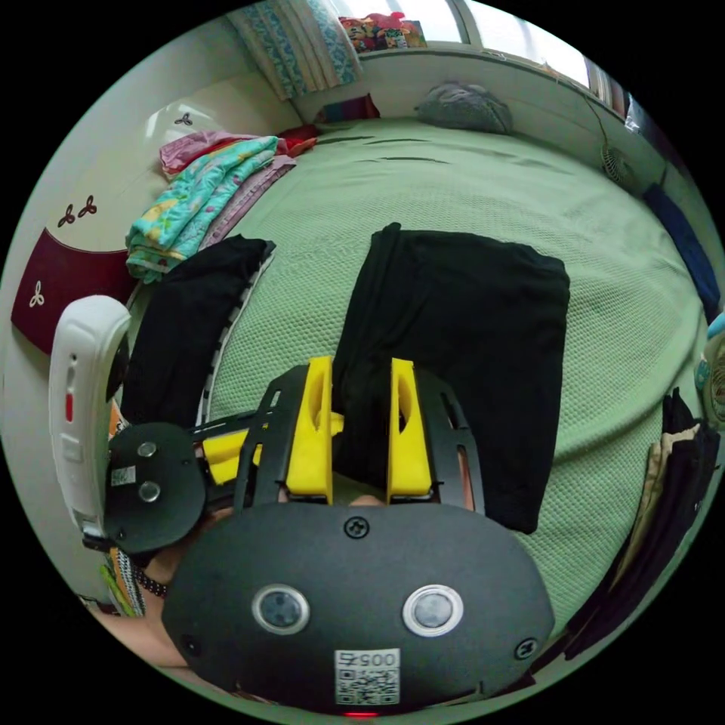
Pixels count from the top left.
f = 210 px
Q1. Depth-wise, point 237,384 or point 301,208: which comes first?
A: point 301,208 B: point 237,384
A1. B

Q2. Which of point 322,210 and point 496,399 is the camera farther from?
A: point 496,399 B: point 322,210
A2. B

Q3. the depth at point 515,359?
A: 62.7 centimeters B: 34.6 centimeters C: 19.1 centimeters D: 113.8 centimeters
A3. C

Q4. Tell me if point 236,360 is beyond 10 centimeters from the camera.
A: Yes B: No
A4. A

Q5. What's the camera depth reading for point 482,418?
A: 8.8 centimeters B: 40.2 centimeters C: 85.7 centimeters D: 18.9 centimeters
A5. D

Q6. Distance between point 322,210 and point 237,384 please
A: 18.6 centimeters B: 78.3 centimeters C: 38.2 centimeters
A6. C

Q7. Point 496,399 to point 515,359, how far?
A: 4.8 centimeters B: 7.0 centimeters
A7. A

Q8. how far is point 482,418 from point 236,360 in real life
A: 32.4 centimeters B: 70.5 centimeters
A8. A

